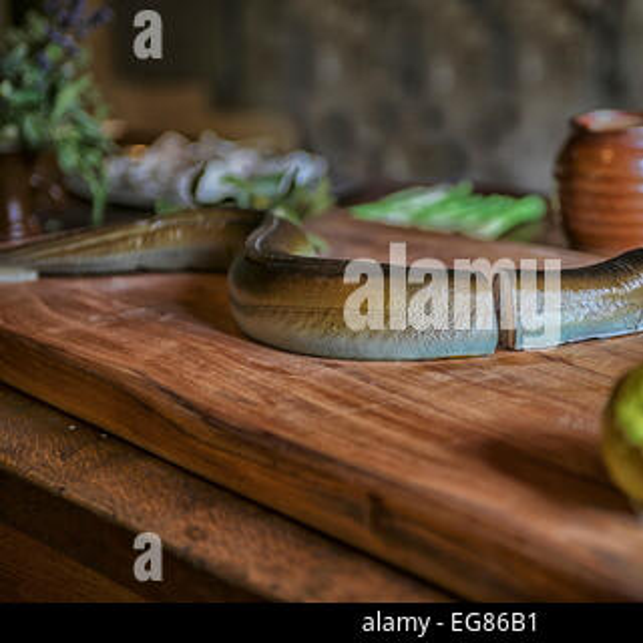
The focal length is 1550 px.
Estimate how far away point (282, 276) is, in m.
0.845
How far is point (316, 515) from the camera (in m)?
0.729
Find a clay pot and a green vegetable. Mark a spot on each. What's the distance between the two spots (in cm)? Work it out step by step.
Clay pot: pixel (625, 179), depth ≈ 101.3 cm
Green vegetable: pixel (455, 209), depth ≈ 120.3 cm
Difference in the image plane ≈ 11.1 cm
Depth difference = 120.3 - 101.3 = 19.0 cm
Straight-line distance = √(difference in the image plane² + depth difference²) = √(11.1² + 19.0²) = 22.0 cm
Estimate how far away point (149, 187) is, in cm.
123.9
